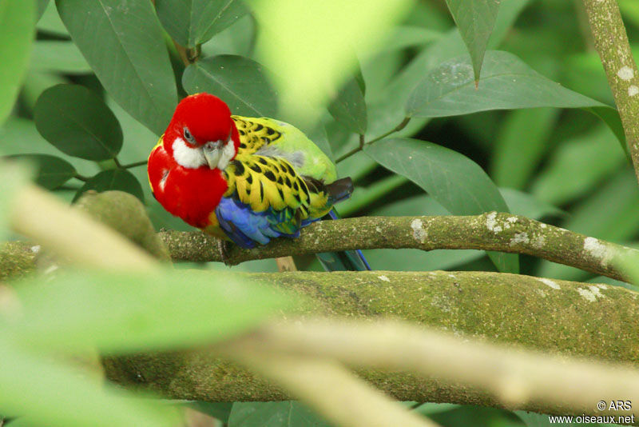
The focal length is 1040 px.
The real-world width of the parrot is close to 84 mm.
